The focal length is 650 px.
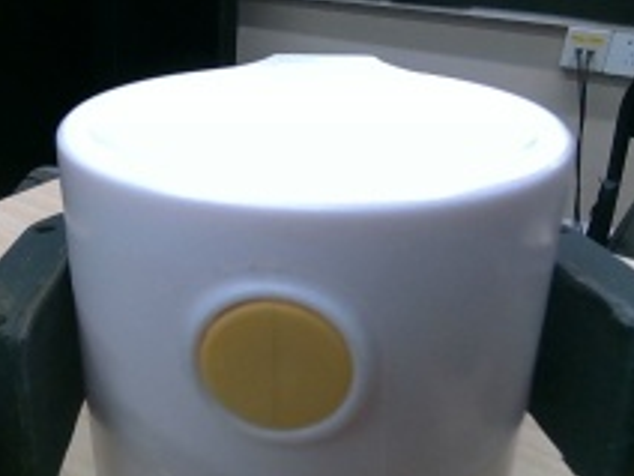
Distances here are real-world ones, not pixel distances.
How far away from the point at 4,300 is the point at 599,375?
7.1cm

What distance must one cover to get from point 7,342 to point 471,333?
49mm

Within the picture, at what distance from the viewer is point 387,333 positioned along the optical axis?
0.212 feet

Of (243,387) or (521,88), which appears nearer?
(243,387)

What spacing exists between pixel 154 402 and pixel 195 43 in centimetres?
152.1

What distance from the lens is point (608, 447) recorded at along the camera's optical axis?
0.269ft

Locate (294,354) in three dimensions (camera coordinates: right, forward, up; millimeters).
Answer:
(-2, 64, -11)

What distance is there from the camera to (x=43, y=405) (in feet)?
0.241

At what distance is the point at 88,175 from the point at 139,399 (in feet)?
0.084

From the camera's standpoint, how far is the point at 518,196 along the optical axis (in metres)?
0.067

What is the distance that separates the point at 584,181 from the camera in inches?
59.70

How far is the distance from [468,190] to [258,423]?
3.1 centimetres

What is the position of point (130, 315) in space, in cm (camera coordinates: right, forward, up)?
(-2.0, 6.8, -0.8)

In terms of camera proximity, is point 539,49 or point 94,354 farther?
point 539,49

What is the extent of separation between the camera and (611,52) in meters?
1.391

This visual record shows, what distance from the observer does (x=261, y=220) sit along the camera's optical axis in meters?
0.059

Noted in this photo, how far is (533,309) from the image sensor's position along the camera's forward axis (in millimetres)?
79

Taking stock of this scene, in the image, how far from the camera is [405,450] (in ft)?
0.235

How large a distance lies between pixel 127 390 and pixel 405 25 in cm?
158.4

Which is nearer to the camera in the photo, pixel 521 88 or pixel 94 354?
pixel 94 354

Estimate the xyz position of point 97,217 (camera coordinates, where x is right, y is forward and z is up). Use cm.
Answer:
(-2.3, 6.6, 0.2)
